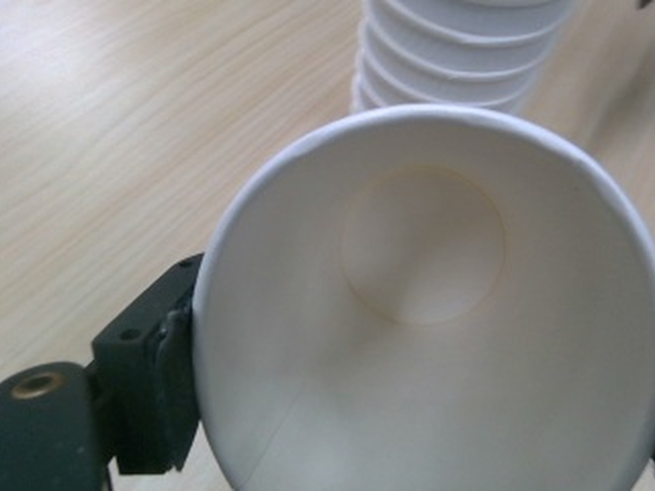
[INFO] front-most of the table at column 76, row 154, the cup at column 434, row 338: The cup
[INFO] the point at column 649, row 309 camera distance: 6.7cm
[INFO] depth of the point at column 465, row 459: 9.0cm
